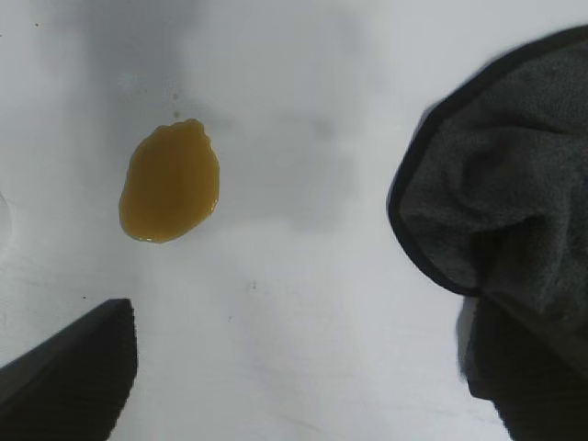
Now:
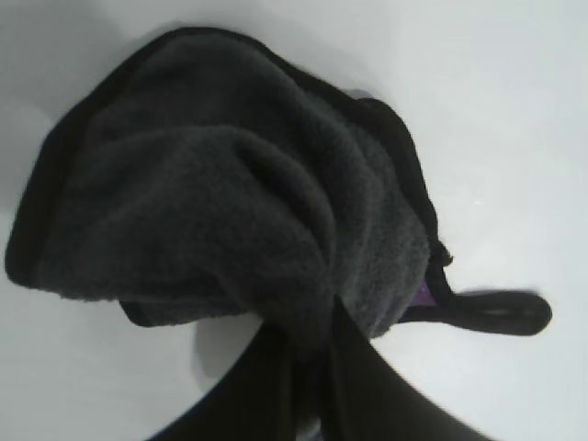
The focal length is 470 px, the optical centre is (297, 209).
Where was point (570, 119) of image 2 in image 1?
out of view
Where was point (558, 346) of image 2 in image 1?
out of view
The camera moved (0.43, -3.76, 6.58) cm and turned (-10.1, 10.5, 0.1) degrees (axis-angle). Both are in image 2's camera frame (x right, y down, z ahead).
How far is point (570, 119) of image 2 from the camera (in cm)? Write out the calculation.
In image 1: out of view, so can't triangulate
Estimated depth ≈ 17.9 cm
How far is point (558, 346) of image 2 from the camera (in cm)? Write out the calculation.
In image 1: out of view, so can't triangulate
Estimated depth ≈ 21.1 cm
